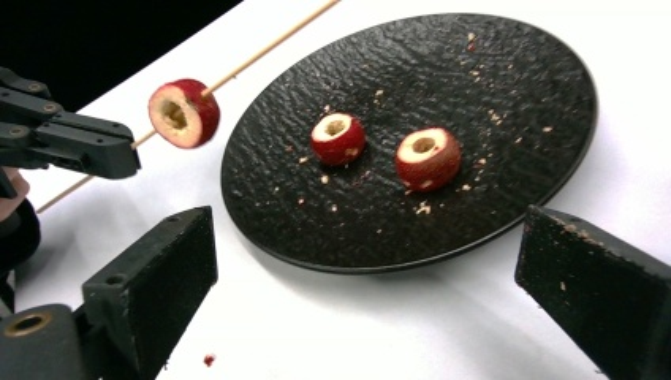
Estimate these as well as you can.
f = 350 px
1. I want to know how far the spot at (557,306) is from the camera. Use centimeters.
8.0 cm
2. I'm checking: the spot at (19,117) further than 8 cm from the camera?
yes
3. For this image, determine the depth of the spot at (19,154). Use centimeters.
16.0 cm
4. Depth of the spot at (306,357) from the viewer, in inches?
5.9 in
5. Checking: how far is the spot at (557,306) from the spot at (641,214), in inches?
3.8 in
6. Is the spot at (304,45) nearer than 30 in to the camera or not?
yes
